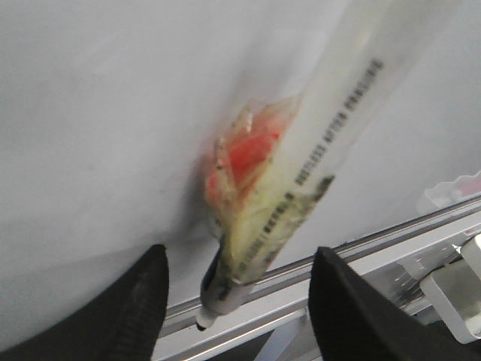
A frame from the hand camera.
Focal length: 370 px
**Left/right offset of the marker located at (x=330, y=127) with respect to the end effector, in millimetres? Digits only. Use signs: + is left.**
-17

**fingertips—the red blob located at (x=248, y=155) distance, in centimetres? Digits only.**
4.5

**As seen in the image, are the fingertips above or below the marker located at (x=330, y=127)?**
below

